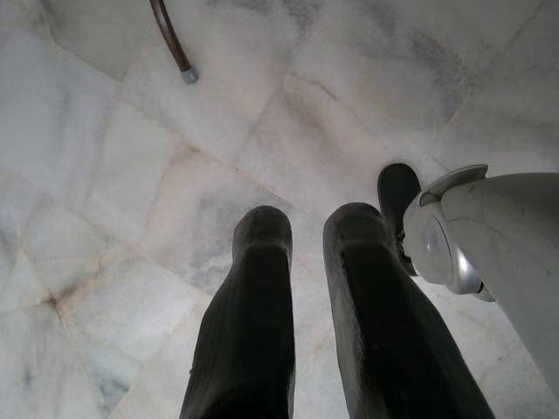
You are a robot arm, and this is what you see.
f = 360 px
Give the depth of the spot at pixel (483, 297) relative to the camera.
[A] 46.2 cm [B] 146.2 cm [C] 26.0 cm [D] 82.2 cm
C
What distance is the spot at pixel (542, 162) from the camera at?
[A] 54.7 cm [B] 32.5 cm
A
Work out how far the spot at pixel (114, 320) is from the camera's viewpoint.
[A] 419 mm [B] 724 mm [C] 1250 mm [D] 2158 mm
B
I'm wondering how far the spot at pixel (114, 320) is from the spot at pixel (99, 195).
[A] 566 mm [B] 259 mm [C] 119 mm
B
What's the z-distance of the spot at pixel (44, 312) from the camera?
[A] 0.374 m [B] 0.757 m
B
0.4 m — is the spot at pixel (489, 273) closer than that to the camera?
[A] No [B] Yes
B
